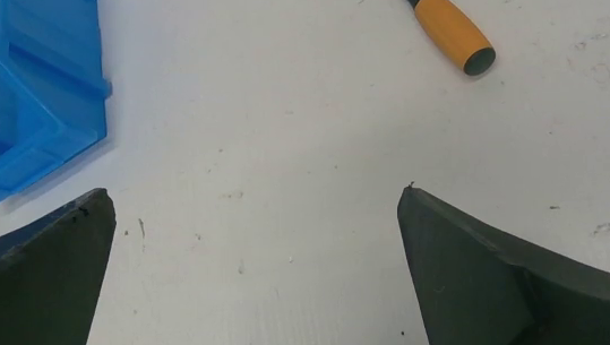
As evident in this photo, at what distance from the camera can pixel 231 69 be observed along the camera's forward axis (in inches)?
14.22

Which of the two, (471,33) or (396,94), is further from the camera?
(396,94)

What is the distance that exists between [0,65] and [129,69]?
11.3 centimetres

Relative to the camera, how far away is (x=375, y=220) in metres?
0.278

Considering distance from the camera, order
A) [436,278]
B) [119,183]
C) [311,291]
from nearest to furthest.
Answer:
[436,278]
[311,291]
[119,183]

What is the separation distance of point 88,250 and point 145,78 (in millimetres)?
311

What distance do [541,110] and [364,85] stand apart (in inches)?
3.87

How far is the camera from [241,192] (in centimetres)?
32.6

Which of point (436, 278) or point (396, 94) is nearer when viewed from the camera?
point (436, 278)

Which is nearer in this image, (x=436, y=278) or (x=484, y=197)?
(x=436, y=278)

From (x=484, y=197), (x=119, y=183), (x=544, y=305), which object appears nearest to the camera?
(x=544, y=305)

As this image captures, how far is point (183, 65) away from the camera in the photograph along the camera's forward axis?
38.9cm

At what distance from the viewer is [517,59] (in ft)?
0.867

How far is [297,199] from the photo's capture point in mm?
305

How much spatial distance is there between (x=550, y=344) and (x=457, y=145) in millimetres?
198

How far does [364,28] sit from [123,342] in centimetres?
27.0

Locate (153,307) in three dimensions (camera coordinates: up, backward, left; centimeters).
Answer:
(-9.3, -33.6, 10.5)

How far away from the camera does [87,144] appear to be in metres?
0.387

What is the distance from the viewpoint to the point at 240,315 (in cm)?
30.2

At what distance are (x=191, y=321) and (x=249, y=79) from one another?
0.560ft

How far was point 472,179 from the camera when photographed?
259 millimetres

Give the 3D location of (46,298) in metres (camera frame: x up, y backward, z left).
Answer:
(-0.027, -0.100, 0.055)

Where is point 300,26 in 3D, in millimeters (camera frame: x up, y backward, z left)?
(103, -341, 4)
